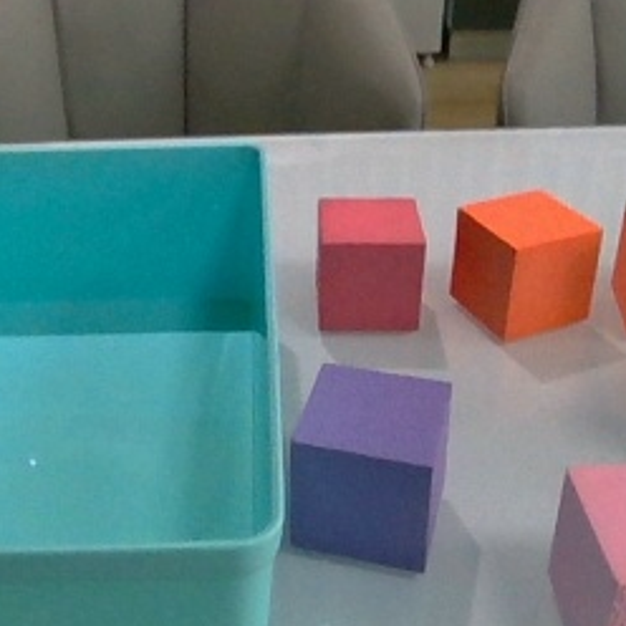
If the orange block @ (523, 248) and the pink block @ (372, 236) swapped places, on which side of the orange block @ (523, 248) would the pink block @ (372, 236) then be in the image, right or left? Right
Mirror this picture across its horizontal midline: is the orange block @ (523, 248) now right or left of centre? Right
